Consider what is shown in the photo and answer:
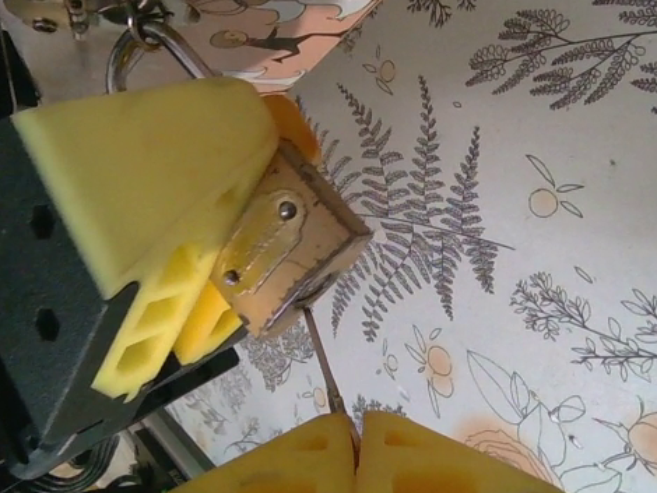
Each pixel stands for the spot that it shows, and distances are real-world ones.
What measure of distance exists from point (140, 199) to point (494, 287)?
0.361 feet

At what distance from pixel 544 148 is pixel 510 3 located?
0.133 feet

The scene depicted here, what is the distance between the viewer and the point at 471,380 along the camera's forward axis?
0.17 metres

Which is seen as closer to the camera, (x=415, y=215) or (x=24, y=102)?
(x=24, y=102)

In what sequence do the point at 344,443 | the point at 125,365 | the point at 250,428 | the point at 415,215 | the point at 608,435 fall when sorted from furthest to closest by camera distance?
the point at 250,428 > the point at 415,215 > the point at 608,435 > the point at 125,365 > the point at 344,443

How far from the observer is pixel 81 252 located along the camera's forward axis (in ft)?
0.28

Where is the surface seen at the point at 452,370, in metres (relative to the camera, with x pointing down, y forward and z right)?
(0.041, 0.180, 0.041)

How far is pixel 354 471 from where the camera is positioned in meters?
0.07

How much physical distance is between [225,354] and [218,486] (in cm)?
9.8

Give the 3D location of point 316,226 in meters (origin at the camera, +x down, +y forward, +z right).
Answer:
(-0.003, 0.094, -0.002)

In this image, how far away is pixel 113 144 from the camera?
8.9 centimetres

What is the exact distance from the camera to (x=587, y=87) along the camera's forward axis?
0.425ft

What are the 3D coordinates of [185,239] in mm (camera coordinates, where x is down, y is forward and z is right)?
(-1, 91, -24)

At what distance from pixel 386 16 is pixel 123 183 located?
0.418 ft

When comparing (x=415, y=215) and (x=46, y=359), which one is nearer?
(x=46, y=359)

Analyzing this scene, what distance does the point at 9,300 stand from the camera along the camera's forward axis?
0.318ft

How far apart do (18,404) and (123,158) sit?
0.06 metres

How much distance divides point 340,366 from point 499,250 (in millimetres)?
99

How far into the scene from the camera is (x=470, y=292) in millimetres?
168

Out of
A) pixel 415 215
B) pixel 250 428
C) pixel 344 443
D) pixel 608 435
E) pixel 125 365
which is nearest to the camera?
pixel 344 443

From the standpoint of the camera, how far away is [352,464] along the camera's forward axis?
0.238 feet

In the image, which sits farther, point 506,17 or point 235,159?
point 506,17

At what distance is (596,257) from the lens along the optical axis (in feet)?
0.44
